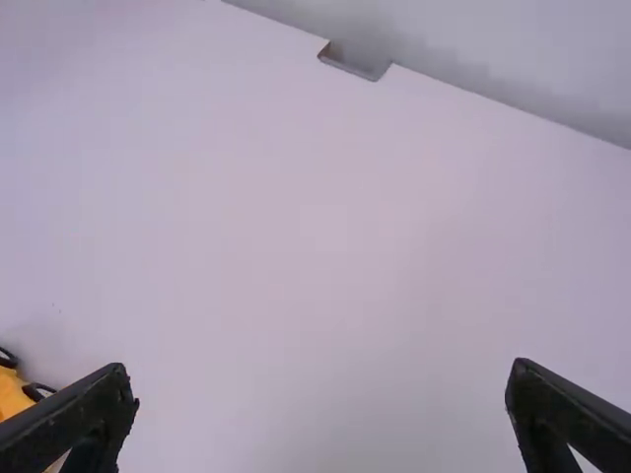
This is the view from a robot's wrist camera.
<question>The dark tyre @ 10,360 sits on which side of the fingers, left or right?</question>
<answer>Left.</answer>
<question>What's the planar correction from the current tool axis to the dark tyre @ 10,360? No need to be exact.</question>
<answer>0.19m to the left, then 0.10m down.</answer>
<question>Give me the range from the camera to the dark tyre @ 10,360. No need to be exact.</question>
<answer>Roughly 0.24m.</answer>
